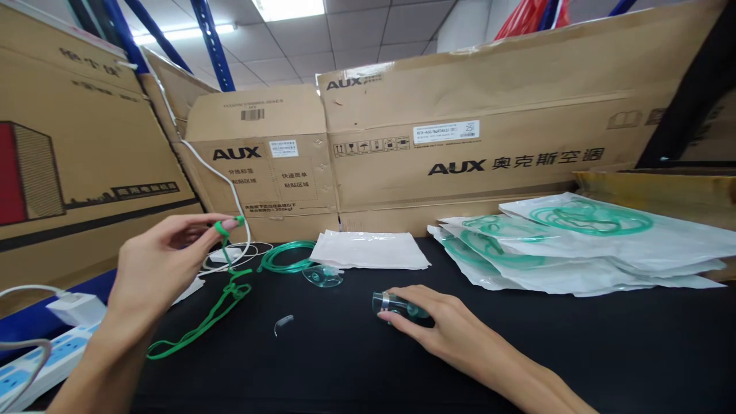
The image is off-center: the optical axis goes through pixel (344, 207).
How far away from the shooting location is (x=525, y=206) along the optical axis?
0.44m

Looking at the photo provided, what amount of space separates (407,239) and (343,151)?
1.136ft

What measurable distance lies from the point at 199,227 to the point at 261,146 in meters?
0.31

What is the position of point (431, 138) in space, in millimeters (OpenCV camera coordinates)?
(200, -211, 416)

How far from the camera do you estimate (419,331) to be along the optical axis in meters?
0.20

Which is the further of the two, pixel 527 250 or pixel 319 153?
pixel 319 153

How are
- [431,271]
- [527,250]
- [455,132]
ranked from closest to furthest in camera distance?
1. [527,250]
2. [431,271]
3. [455,132]

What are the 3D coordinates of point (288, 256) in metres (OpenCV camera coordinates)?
(-0.144, 0.165, 0.464)

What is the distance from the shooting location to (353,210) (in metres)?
0.50

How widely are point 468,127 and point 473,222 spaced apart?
28.5 centimetres

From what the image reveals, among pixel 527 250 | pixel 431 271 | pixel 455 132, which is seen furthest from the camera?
pixel 455 132

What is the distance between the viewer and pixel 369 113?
1.378ft

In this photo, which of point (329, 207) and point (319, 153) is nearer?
point (319, 153)

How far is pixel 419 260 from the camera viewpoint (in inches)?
15.27

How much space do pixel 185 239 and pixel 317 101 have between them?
46.2cm

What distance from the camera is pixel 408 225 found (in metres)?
0.52

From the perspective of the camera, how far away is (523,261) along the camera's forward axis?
336 mm

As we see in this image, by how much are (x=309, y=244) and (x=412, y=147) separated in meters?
0.41

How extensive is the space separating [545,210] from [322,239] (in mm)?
534

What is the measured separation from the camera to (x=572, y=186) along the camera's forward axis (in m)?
0.45

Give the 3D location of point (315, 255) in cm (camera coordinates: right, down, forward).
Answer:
(-6.5, 14.2, 40.8)

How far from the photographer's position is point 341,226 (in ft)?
1.73
